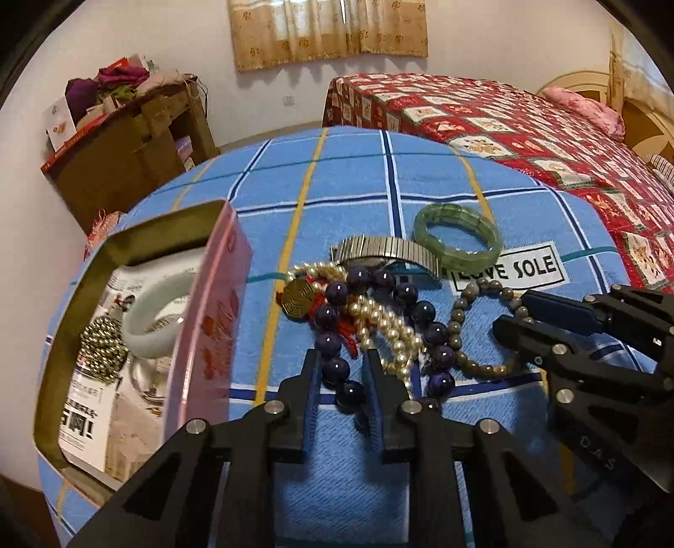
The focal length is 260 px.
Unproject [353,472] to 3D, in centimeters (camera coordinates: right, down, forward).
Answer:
(0.6, 8.0, 9.4)

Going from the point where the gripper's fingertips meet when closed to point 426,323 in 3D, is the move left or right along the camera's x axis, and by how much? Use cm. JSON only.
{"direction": "right", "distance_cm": 4.6}

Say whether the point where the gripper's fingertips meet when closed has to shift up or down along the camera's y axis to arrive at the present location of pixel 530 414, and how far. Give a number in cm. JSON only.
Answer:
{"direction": "down", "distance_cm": 2.8}

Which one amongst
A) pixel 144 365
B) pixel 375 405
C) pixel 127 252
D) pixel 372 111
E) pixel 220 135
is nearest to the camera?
pixel 375 405

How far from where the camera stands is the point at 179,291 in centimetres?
16.2

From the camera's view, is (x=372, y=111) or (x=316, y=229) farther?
(x=372, y=111)

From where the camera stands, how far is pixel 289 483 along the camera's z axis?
0.303 feet

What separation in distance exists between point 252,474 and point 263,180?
253 mm

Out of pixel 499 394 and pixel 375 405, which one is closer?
pixel 375 405

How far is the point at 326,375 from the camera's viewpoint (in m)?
0.117

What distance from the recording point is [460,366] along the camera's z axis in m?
0.119

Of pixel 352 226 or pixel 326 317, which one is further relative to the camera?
pixel 352 226

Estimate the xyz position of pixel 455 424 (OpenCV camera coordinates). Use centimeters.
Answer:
(3.7, 4.3, 6.9)

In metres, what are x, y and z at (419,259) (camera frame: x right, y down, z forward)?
(0.045, -0.018, 0.143)

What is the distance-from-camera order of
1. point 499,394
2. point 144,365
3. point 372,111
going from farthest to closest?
point 372,111, point 144,365, point 499,394

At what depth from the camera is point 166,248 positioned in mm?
184

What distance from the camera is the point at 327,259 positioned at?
0.564 feet

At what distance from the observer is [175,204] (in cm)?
24.2

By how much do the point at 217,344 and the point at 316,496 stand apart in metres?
0.089

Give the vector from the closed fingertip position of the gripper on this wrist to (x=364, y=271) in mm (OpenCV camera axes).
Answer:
(14, -45, 11)

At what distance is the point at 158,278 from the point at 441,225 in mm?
233

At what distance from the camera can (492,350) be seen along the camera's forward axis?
122 mm

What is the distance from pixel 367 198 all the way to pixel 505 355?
0.513 feet

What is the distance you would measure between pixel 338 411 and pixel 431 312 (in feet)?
0.229

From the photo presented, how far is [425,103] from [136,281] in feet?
2.061

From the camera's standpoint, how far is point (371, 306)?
0.444 feet

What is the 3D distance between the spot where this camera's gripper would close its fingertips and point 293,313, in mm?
37
